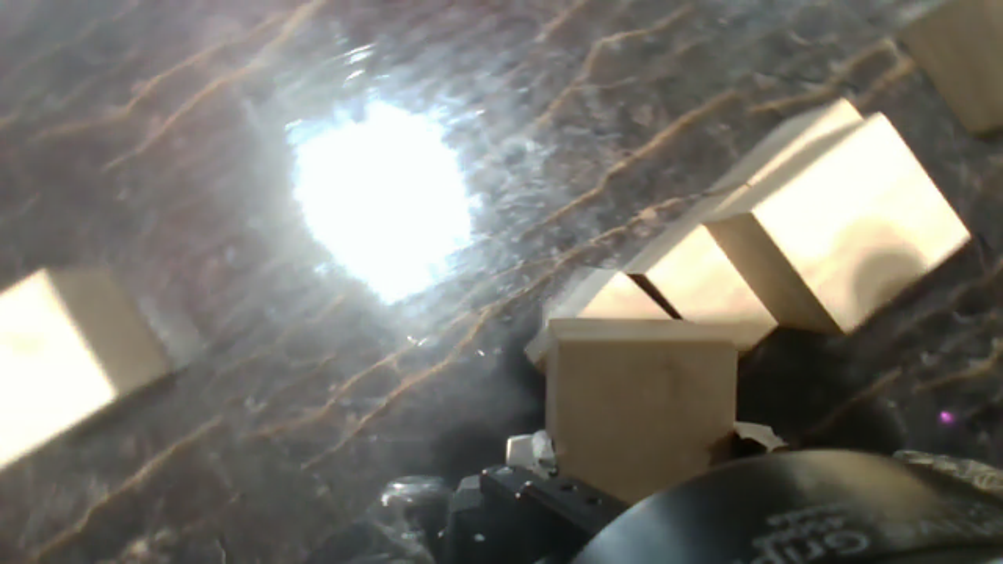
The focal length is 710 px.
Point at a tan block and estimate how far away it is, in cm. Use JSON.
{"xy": [834, 234], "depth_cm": 21.6}
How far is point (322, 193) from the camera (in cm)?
30.1
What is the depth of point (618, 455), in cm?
18.0
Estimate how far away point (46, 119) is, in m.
0.291
